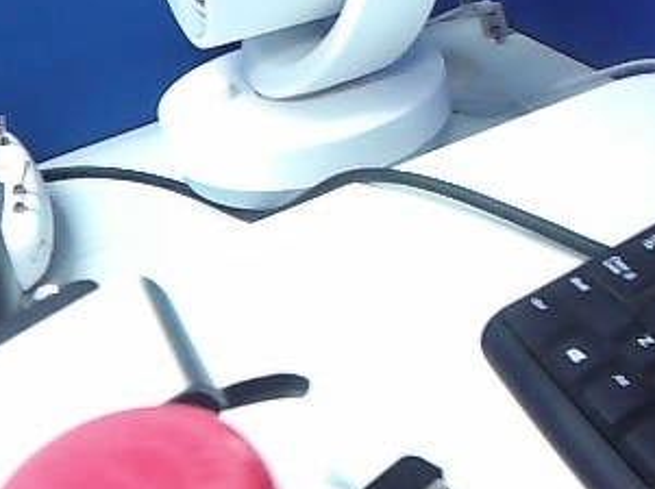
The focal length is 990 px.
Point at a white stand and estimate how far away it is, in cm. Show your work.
Pixel: (249, 151)
Edges: (167, 134), (447, 119)
Size in pixels = sqrt((447 - 167)^2 + (134 - 119)^2) = 280 px
Physical size ≈ 19.3 cm
Depth = focal length * physical size / size in pixels = 990 * 19.3 / 280 = 68.2 cm
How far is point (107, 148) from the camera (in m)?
0.801
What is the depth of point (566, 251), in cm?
46.6
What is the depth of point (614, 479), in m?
0.339
